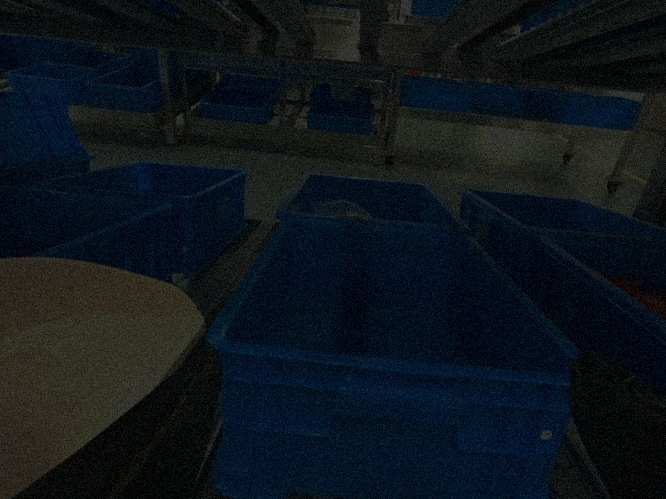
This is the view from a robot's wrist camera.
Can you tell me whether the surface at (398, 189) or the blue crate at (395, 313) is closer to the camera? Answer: The blue crate at (395, 313)
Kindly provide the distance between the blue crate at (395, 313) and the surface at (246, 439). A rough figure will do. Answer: ~45 cm
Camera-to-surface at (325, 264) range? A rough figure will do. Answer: ~75 cm
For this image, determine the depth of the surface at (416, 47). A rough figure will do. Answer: ~96 cm
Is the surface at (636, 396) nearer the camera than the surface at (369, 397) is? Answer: Yes
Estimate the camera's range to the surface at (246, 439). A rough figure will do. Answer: ~36 cm
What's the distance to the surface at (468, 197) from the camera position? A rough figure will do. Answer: ~109 cm
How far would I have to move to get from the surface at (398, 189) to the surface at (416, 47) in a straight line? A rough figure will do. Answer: ~35 cm
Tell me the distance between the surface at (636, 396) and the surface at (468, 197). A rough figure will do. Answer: ~106 cm
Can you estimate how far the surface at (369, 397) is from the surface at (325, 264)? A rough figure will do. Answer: ~44 cm
